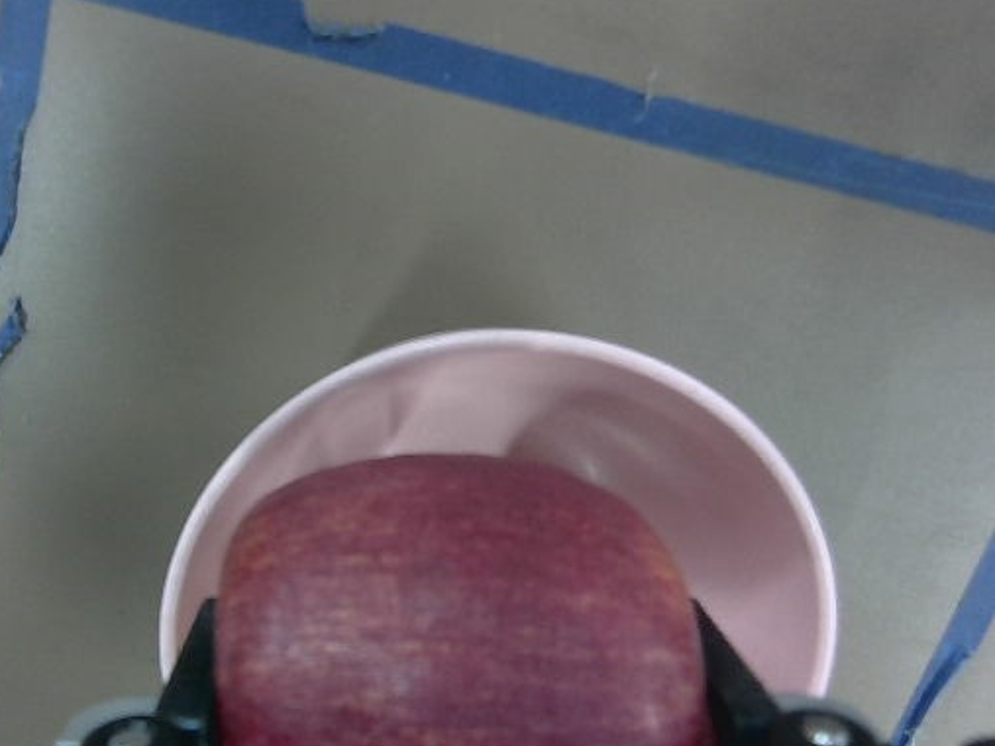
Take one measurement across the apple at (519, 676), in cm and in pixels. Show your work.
Real size: about 6.4 cm
Opposite edges: (216, 676), (703, 676)
Apparent size = 703 - 216 = 487 px
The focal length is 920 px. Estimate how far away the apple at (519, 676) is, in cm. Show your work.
Depth = focal length * real size / apparent size = 920 * 6.4 / 487 = 12.1 cm
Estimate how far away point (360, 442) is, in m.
0.191
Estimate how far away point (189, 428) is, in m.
0.208
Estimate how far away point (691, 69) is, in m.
0.184
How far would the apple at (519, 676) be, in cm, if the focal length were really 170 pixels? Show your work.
Depth = focal length * real size / apparent size = 170 * 6.4 / 487 = 2.2 cm
